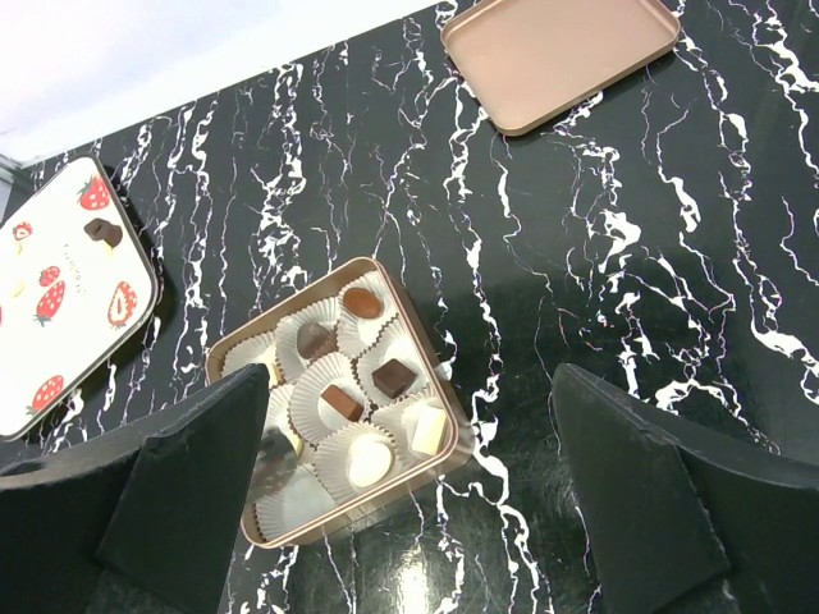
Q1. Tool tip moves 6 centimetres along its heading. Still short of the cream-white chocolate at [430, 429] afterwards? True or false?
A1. True.

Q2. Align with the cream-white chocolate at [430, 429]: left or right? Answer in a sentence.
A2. The side of the gripper that the cream-white chocolate at [430, 429] is on is the right.

